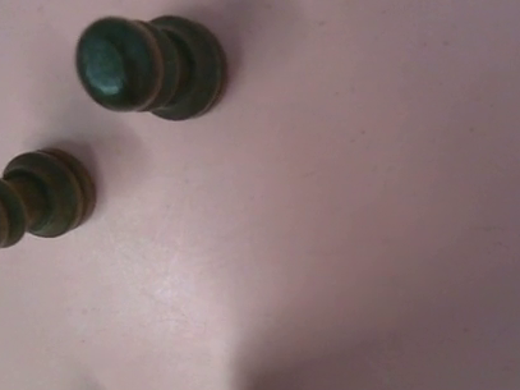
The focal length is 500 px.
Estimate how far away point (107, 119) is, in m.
0.089
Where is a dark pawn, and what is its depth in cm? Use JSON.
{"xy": [161, 67], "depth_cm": 6.2}
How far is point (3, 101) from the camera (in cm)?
9.2
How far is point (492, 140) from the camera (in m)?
0.076
